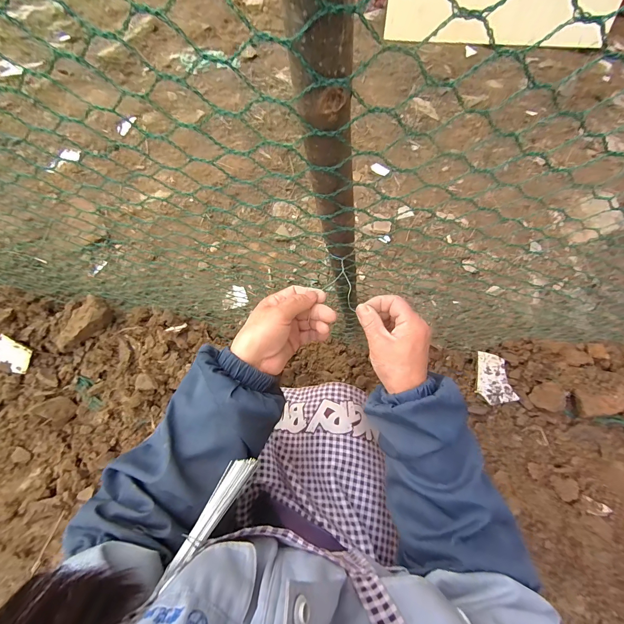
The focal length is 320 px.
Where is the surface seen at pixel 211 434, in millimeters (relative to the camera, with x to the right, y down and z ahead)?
(-95, 115, 297)

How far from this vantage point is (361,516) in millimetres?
377

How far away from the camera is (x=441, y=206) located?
0.897m

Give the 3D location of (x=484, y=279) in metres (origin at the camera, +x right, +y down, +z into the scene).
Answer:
(0.451, -0.085, 0.824)

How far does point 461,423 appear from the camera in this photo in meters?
0.305

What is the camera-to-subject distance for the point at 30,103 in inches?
39.31

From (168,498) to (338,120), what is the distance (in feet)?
1.097

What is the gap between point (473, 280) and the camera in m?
0.824

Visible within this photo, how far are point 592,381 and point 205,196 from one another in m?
1.024

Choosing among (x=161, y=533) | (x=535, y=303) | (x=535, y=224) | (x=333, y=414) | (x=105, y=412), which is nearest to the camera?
(x=161, y=533)

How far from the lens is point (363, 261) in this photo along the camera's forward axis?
2.695ft

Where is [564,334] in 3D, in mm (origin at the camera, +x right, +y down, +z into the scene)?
(593, 53, 743)

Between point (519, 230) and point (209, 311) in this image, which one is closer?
point (209, 311)

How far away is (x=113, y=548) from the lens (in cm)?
23.9

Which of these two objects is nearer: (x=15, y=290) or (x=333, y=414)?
(x=333, y=414)

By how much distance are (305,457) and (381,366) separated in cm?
18.7

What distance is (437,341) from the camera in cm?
72.7

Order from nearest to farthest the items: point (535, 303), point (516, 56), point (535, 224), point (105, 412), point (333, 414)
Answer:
point (333, 414)
point (105, 412)
point (535, 303)
point (535, 224)
point (516, 56)

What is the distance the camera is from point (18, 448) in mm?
647

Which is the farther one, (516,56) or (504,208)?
(516,56)

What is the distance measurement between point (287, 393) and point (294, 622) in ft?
1.142

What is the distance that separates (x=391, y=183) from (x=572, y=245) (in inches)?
20.33

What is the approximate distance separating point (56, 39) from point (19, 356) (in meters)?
1.214
